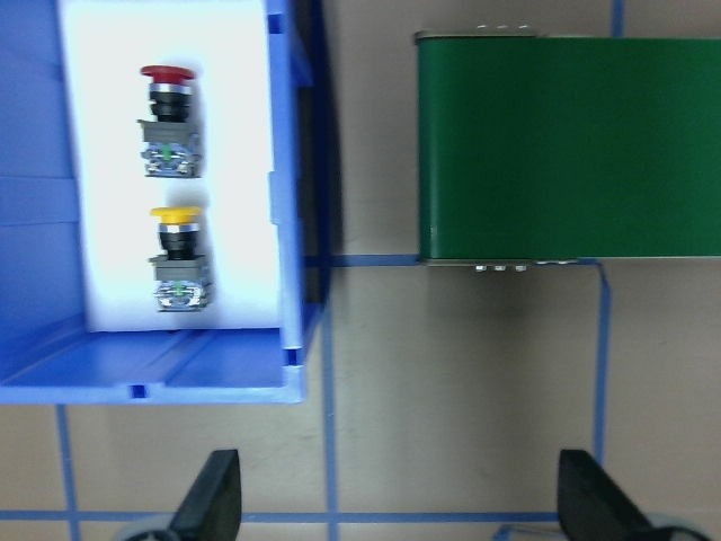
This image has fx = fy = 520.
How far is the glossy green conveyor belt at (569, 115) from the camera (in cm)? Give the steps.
True span ≈ 15.1 cm
Opposite edges: (569, 38), (569, 258)
Apparent span = 258 − 38 = 220 px
Depth = focal length × true span / apparent span = 520 × 15.1 / 220 = 35.7 cm
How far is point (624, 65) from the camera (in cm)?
35.9
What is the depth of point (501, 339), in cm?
45.7
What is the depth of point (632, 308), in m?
0.453
